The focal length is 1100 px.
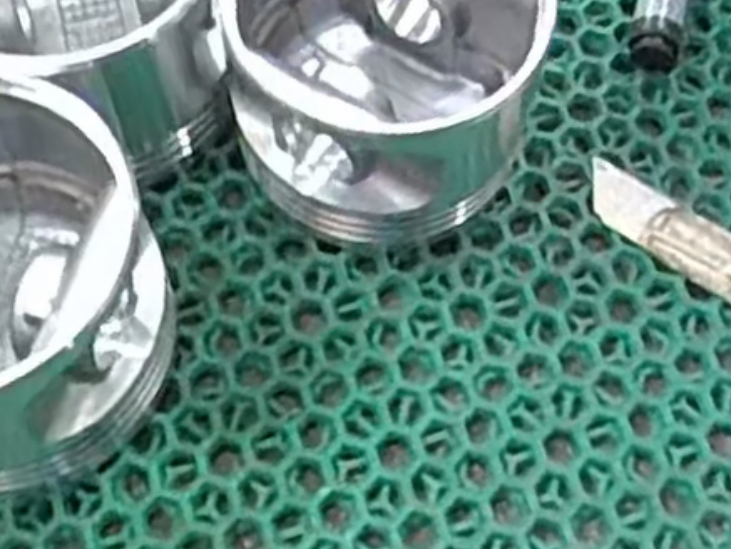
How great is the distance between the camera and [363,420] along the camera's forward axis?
0.955ft

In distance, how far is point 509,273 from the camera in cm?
30.7

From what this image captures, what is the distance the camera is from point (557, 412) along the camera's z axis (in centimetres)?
29.2

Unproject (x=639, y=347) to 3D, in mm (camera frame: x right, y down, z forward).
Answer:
(75, 20, 299)

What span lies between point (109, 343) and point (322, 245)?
0.07 metres

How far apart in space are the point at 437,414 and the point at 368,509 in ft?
0.10

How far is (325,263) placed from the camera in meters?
0.31

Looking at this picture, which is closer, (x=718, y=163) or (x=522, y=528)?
(x=522, y=528)

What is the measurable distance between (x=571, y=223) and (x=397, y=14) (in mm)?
77

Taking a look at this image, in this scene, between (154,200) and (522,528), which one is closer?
(522,528)

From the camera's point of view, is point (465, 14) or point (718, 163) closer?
point (465, 14)

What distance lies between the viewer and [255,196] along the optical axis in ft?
1.03

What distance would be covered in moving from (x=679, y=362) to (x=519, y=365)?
0.04 m

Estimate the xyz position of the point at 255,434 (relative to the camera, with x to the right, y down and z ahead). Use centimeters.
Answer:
(-2.8, 4.1, 28.7)

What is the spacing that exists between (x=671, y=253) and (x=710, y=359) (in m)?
0.03

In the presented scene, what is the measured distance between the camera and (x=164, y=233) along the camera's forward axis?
1.015 feet

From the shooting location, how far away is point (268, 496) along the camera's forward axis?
0.922 ft

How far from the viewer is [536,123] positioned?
1.074 feet

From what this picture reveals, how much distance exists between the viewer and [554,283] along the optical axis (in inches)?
12.04

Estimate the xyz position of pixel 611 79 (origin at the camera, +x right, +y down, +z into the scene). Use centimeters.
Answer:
(7.5, -6.0, 33.1)

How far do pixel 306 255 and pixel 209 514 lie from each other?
0.07 m
